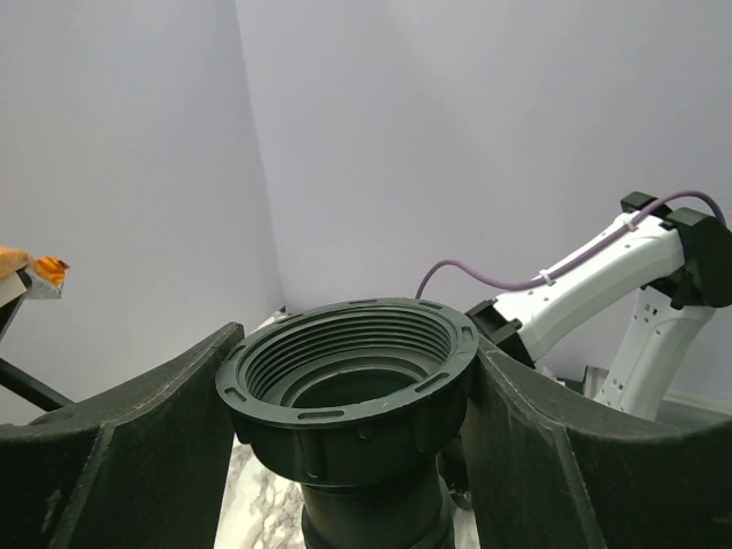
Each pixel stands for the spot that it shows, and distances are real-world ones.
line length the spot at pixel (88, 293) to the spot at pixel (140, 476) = 77.4 centimeters
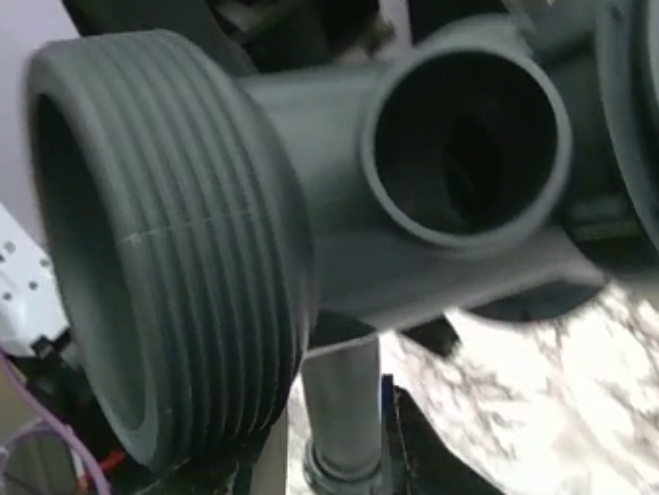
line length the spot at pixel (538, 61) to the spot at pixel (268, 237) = 5.1 centimeters
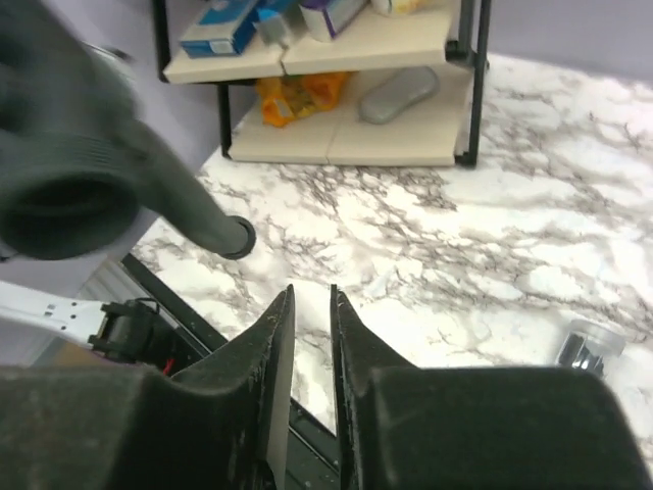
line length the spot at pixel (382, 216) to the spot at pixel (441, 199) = 10.0 centimeters
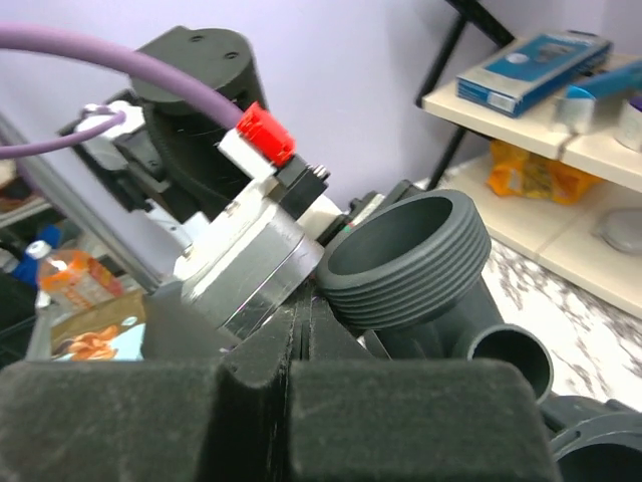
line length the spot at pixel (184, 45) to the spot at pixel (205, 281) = 13.3 centimeters
